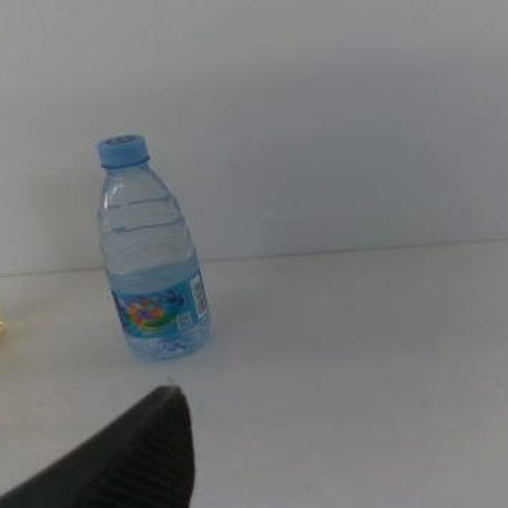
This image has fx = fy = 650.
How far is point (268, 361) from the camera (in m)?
0.493
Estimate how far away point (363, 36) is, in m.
0.570
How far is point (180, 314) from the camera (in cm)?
49.5
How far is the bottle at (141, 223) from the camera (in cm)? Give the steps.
True size ≈ 16.9 cm
Edges: (119, 136), (175, 356)
Size in the image = √((175 - 119)² + (356 - 136)²) = 227 px
Distance from the camera = focal length × true size / size in the image = 650 × 16.9 / 227 = 48.4 cm
